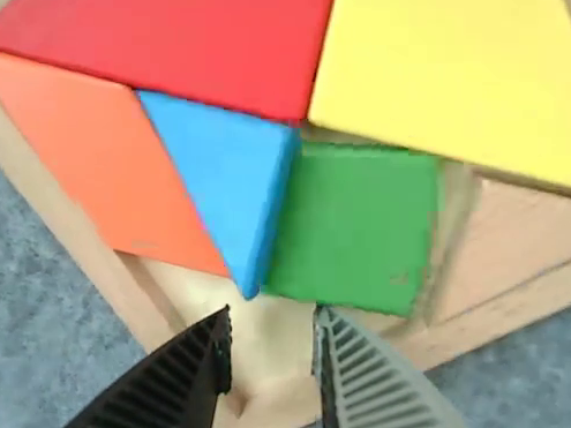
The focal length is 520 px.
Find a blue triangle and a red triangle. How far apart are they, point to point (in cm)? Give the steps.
Blue triangle: at (227, 167), depth ≈ 10.7 cm
Red triangle: at (170, 30), depth ≈ 10.0 cm
Difference in the image plane ≈ 2.7 cm
Depth difference = 10.7 − 10.0 = 0.7 cm
Straight-line distance = √(difference in the image plane² + depth difference²) = √(2.7² + 0.7²) = 2.8 cm
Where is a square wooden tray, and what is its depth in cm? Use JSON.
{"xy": [272, 414], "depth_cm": 13.0}
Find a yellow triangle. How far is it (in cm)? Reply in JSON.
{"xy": [468, 75], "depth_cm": 9.8}
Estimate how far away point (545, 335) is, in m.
0.12
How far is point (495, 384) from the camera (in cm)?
13.0
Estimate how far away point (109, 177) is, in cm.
11.2
